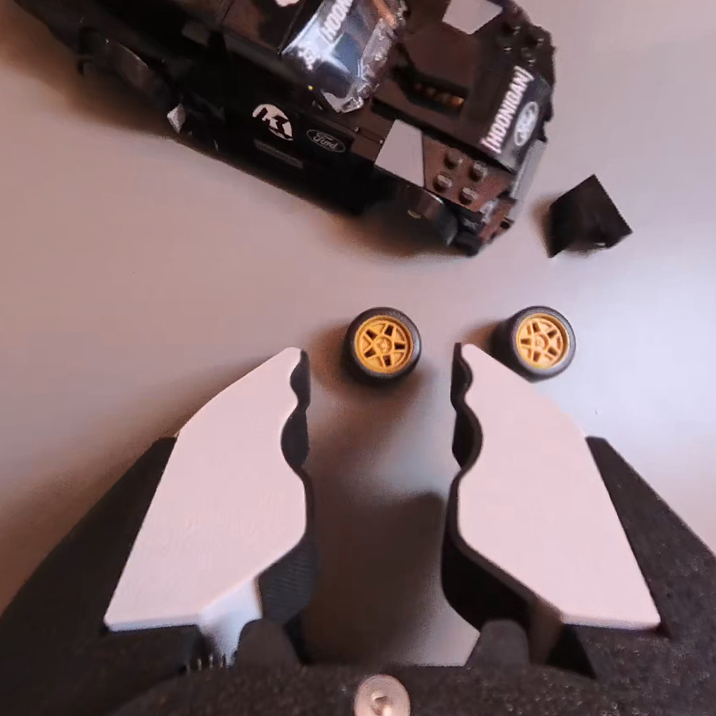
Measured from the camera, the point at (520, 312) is 15 cm away.
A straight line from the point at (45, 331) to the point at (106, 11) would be 9 cm long.
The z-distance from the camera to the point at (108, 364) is 15 cm.
